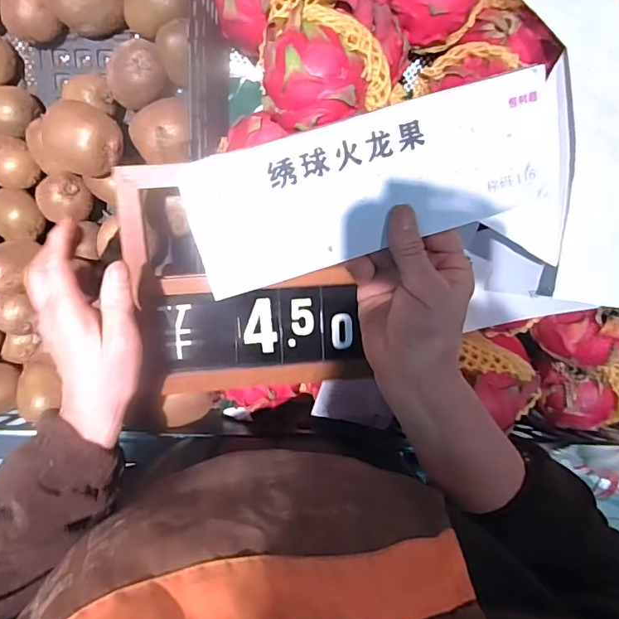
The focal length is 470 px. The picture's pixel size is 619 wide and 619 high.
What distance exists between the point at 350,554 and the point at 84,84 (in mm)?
472

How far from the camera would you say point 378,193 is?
12.21 inches

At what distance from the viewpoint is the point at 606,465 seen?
56.3cm

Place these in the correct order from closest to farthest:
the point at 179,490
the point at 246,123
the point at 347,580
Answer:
the point at 347,580 → the point at 179,490 → the point at 246,123

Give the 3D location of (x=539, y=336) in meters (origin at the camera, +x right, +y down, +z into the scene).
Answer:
(0.244, 0.026, 0.529)

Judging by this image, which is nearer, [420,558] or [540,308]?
[420,558]

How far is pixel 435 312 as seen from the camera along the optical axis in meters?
0.300

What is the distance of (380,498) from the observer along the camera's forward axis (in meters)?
0.315

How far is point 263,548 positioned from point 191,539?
4.0 centimetres

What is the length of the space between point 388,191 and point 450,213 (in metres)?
0.048

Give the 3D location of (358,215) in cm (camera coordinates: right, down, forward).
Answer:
(3.2, -6.5, 31.4)

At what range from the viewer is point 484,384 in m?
0.449

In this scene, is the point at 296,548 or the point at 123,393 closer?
the point at 296,548

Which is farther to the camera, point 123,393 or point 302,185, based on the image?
point 123,393

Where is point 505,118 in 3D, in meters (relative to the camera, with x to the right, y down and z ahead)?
(0.129, -0.128, 0.309)

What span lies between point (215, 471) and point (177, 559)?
0.330 ft

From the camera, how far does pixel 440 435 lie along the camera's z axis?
325mm

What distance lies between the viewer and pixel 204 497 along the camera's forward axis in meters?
0.322

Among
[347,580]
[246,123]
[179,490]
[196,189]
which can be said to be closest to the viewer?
[347,580]

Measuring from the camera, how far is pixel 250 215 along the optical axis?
300mm

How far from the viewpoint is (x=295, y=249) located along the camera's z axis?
0.314 meters

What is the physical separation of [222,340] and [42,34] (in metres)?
0.360

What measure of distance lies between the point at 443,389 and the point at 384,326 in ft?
0.175
